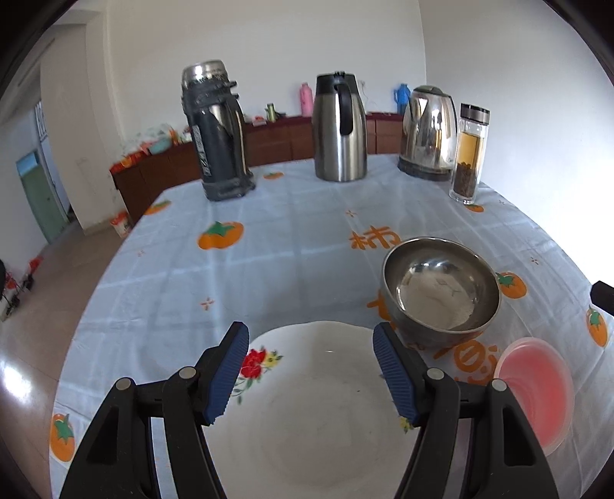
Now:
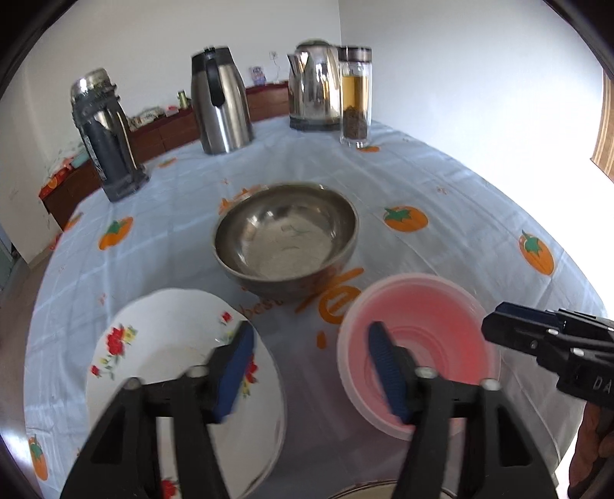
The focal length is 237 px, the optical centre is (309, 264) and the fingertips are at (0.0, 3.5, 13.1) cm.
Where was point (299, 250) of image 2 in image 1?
[446, 305]
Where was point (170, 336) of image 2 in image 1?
[318, 369]
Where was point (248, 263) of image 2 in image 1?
[408, 308]
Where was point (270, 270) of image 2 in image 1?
[427, 319]
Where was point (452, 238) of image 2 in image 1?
[543, 307]
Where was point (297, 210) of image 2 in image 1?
[448, 267]
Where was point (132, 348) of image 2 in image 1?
[271, 374]
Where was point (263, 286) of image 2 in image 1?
[427, 333]
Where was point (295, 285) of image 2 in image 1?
[448, 338]
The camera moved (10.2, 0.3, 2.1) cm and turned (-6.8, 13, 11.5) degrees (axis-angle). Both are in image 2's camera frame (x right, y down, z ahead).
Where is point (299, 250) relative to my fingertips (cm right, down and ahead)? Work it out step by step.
Same point in image 1: (446, 305)
Lens distortion: too large to triangulate
Depth ≈ 21.7 cm
Right of the camera = (x - centre x) · depth / focal length = (299 - 309) · 21.7 / 237 = -0.9 cm
Down from the camera = (y - centre y) · depth / focal length = (250 - 264) · 21.7 / 237 = -1.3 cm
Offset = (right, down, depth) - fingertips = (-0.9, -1.3, 21.7) - (0.0, 3.5, 13.1) = (-0.9, -4.8, 8.6) cm
Between the fingers? no
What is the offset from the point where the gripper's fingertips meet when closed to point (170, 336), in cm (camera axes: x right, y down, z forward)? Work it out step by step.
Same point in image 1: (318, 369)
Lens distortion: too large to triangulate
Depth ≈ 17.0 cm
Right of the camera ≈ -11.9 cm
Down from the camera ≈ 6.2 cm
Offset = (right, down, depth) - fingertips = (-11.9, 6.2, 17.0) - (0.0, 3.5, 13.1) = (-11.9, 2.7, 3.9) cm
Between the fingers? no
